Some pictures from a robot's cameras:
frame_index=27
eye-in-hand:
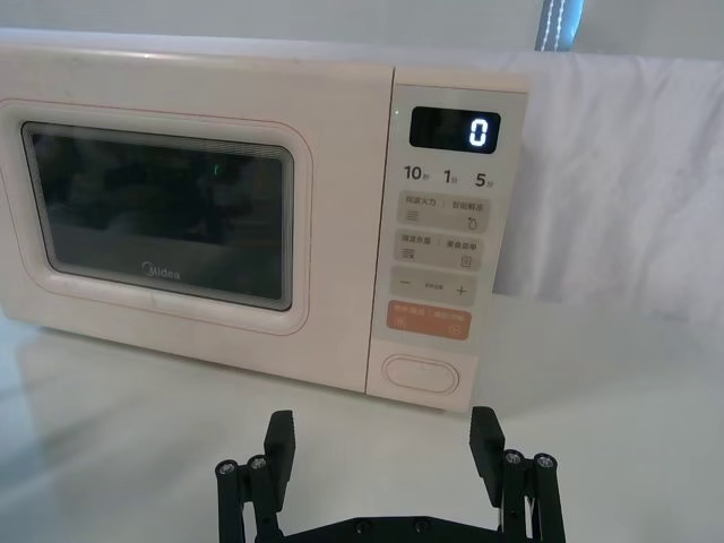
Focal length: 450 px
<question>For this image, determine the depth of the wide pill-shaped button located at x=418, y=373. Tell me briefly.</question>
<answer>0.339 m from the camera.</answer>
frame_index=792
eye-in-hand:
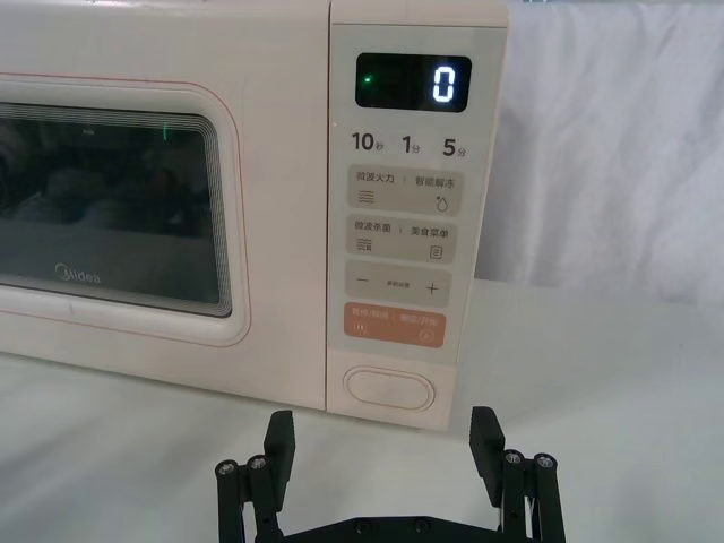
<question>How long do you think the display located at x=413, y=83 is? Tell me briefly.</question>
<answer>Looks like 0.053 m.</answer>
